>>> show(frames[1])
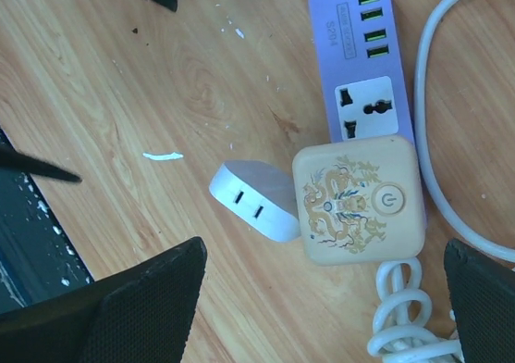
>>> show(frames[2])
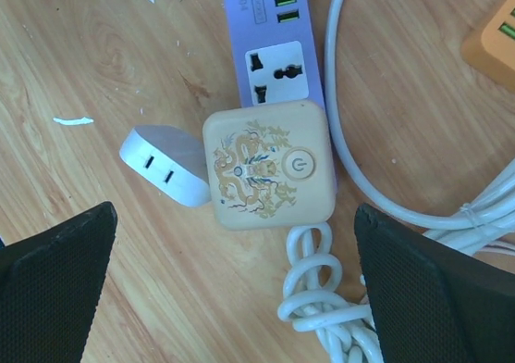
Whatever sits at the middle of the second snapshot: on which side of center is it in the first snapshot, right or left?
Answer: Right.
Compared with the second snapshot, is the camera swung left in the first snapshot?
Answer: Yes.
